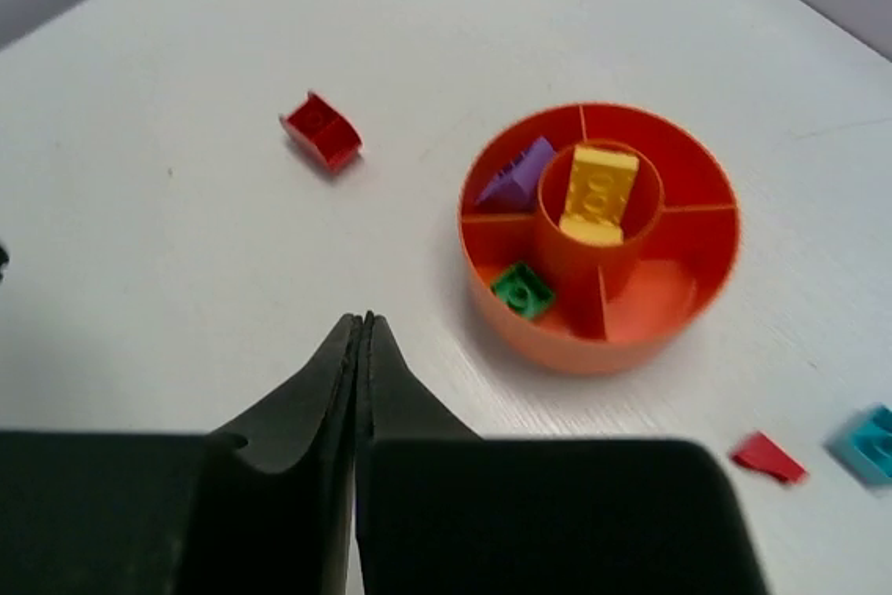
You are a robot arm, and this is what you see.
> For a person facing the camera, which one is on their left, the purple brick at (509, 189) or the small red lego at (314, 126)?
the purple brick
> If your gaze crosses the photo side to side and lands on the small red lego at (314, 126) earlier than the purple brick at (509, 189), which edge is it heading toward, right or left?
right
